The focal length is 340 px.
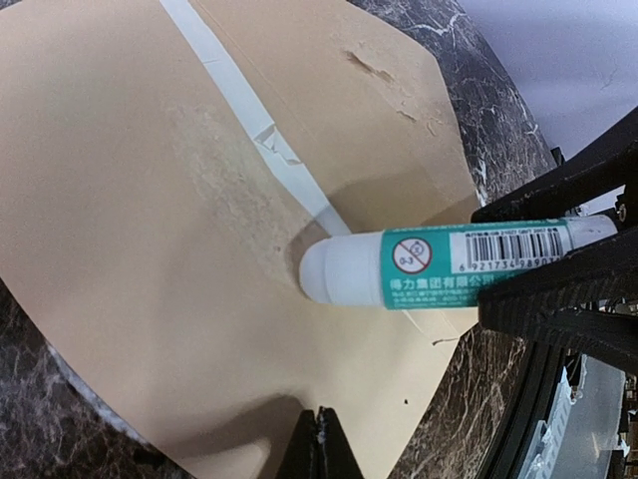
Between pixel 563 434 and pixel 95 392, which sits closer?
pixel 95 392

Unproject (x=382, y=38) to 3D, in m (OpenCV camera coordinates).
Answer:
(0.044, -0.124, 0.183)

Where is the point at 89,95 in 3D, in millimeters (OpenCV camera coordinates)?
(-66, -43, 81)

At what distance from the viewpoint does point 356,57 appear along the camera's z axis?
160mm

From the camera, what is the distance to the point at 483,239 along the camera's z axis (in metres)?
0.078

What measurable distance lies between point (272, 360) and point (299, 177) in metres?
0.061

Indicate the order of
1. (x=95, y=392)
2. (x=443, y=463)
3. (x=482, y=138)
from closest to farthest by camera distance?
(x=95, y=392), (x=443, y=463), (x=482, y=138)

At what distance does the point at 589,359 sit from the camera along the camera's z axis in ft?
0.949

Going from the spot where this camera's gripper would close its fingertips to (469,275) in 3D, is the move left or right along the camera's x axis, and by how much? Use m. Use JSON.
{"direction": "right", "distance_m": 0.036}

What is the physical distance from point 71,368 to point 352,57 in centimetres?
17.5

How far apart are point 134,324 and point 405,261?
69mm

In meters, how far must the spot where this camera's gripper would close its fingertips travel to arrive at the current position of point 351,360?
0.024

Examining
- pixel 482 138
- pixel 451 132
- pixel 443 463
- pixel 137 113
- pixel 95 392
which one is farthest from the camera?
pixel 482 138

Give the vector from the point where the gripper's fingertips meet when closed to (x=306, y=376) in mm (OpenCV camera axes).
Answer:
(-4, -13, 6)

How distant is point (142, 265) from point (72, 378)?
35 millimetres

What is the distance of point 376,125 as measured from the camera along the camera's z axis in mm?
152

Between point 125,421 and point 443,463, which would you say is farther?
point 443,463

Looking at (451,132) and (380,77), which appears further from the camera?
(451,132)

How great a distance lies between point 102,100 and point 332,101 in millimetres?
92

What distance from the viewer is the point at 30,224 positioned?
65 millimetres

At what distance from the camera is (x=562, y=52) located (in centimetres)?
33.2

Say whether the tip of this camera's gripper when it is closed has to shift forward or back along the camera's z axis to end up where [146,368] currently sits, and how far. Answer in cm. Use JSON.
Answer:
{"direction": "back", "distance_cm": 1.9}

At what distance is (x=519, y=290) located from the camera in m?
0.067

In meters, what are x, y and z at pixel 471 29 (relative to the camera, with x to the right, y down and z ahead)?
(0.187, -0.246, 0.317)

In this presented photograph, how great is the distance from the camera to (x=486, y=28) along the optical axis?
0.374 meters

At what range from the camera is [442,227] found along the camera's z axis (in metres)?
0.086

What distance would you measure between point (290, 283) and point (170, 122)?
0.062 metres
